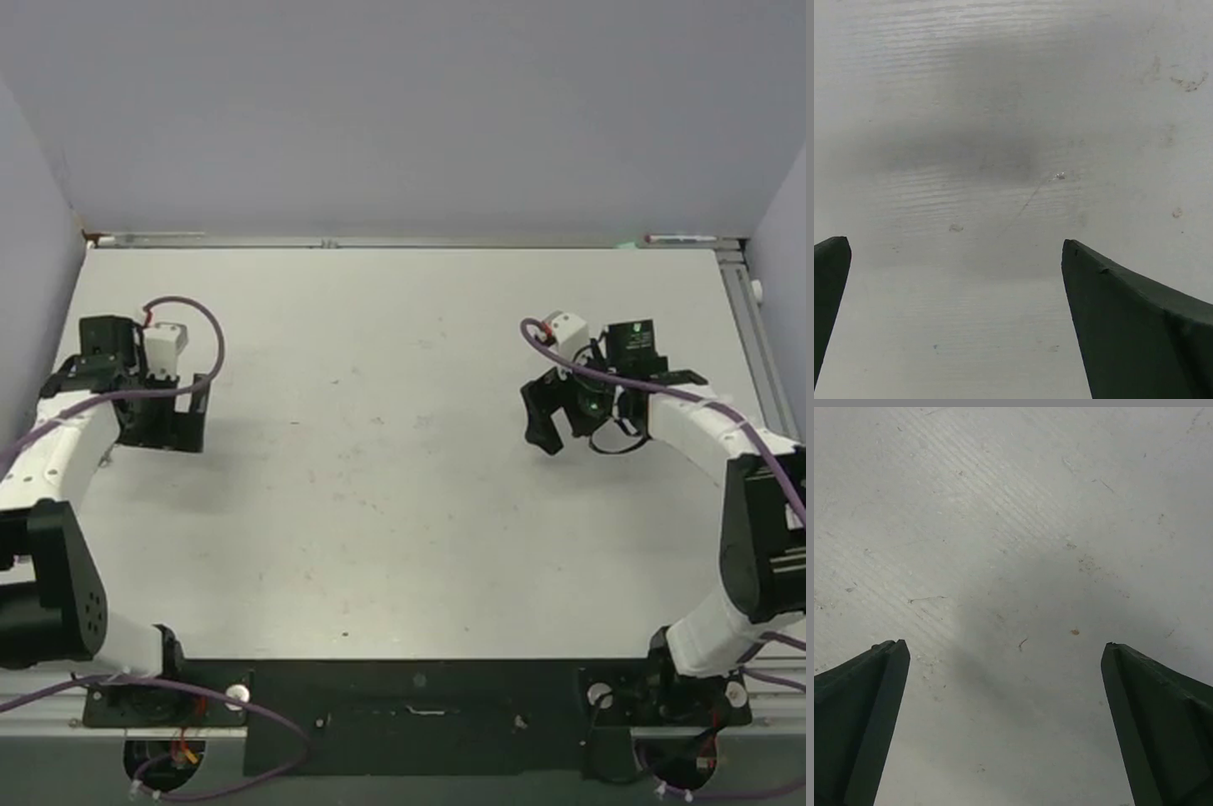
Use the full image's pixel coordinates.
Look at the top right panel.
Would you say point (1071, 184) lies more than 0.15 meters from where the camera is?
yes
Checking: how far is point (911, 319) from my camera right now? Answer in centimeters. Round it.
25 centimeters
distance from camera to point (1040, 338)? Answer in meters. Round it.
0.26 meters
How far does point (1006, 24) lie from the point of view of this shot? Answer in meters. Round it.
0.18 meters
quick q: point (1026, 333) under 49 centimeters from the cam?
yes
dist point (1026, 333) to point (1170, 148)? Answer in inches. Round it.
6 inches
